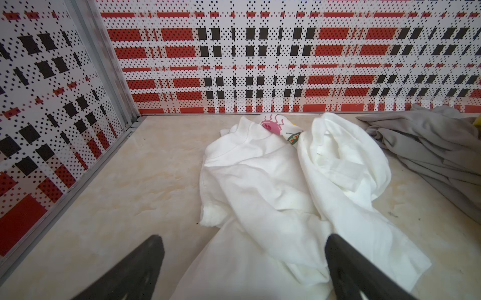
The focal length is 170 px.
Query: Tell me how much farther the gripper must advance to line up with the grey garment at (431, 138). [centimeters]
Result: 18.9 cm.
Query: Tell me how much farther the gripper must advance to line up with the cloth at (281, 195). [centimeters]
Result: 8.9 cm.
Query: Which way should I jog the tool to line it up with the cloth at (281, 195), left or right?
Result: Right.
Query: can u tell if the grey garment is left or right of gripper
Result: Right.
